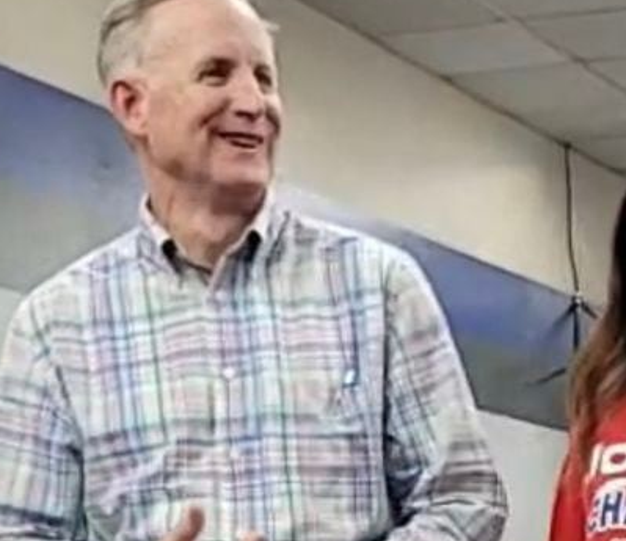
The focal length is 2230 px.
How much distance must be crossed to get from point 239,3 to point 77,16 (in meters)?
3.63

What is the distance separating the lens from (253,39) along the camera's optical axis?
6.56 ft

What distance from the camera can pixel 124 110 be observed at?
6.68 ft

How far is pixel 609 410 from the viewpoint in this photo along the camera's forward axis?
7.49ft

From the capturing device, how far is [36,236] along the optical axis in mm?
5311

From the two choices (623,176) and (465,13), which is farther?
(623,176)

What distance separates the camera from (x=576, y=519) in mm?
2304

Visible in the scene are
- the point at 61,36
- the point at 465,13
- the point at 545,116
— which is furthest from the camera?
the point at 545,116

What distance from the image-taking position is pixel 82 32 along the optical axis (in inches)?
221

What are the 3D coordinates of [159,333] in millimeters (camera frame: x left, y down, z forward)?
(136, 56, 1976)

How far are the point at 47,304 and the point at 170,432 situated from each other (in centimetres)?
18

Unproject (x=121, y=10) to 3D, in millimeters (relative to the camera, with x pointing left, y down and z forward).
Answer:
(175, -238, 2060)

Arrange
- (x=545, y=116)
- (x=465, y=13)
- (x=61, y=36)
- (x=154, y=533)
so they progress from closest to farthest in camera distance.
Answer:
(x=154, y=533)
(x=61, y=36)
(x=465, y=13)
(x=545, y=116)

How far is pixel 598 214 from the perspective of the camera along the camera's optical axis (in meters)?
8.95

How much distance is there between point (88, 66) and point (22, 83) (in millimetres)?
347

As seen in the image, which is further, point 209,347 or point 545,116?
point 545,116

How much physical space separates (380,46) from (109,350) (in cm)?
529

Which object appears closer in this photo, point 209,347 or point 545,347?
point 209,347

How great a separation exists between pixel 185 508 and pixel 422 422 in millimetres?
233

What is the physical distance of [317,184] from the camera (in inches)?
264

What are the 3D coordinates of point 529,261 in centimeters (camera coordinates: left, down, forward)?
(-80, -4, 826)

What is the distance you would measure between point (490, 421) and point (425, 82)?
1.20 meters

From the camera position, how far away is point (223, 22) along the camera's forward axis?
1988mm
